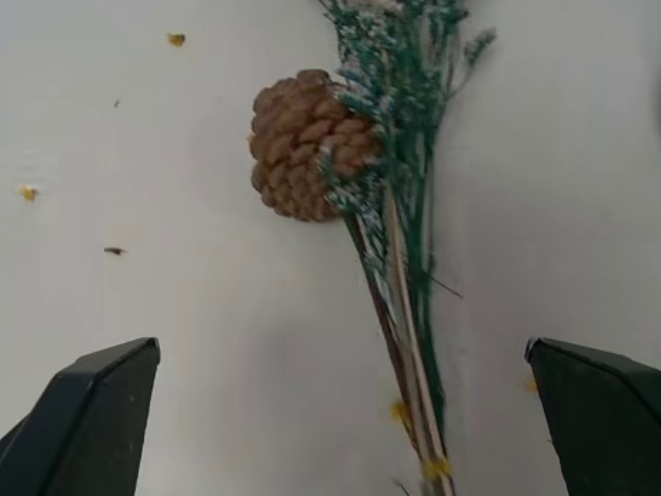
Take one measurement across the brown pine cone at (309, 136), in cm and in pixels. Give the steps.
Real span ≈ 3.7 cm
Endpoints: (265, 204), (336, 97)
Span in the image = √((336 - 265)² + (204 - 97)²) = 128 px
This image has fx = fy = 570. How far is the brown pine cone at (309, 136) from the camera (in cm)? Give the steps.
Depth = focal length × real span / span in the image = 570 × 3.7 / 128 = 16.5 cm
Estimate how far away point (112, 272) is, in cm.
18.0
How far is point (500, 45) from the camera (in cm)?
18.5
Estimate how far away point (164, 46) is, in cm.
21.3
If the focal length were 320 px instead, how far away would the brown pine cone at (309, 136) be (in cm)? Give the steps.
Depth = focal length × real span / span in the image = 320 × 3.7 / 128 = 9.2 cm
